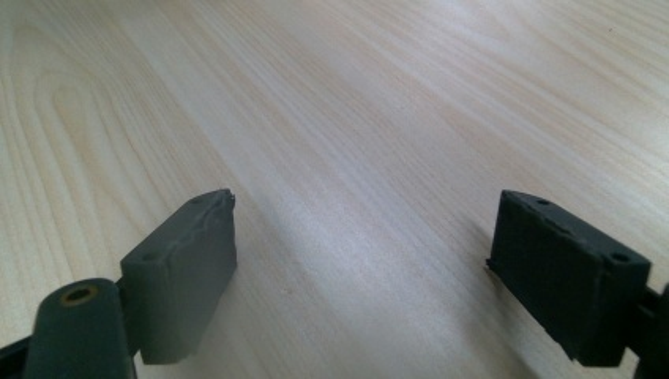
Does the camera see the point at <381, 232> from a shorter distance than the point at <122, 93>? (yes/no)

yes

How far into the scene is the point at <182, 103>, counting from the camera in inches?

5.3

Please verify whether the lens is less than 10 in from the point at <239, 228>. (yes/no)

yes

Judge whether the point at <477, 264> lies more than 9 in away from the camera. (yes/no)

no

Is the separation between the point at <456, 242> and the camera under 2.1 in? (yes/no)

no

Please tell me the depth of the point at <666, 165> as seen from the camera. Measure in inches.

4.7

